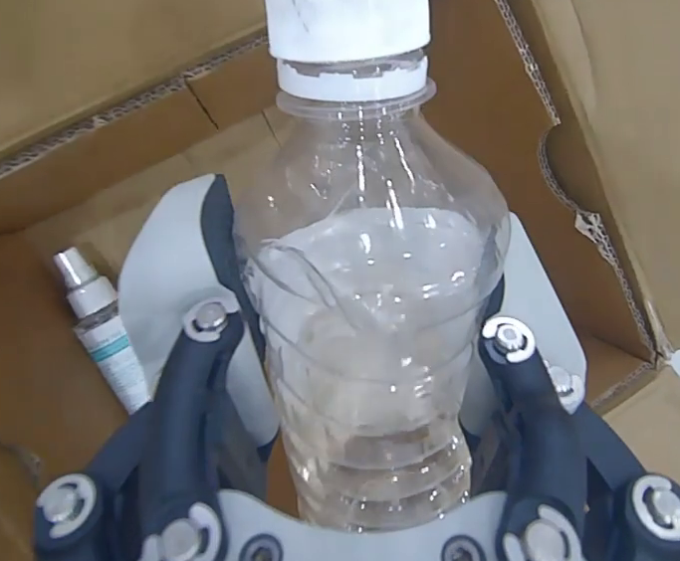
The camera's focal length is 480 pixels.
Seen from the camera, the surface at 204,225 lies at a depth of 10.8 cm.
Taking depth into account, the surface at 96,543 and the surface at 348,93 are 8.4 cm apart.
From the lens, the surface at 305,74 is about 8.9 cm away.
The camera sees the surface at 608,61 at a depth of 19.3 cm.
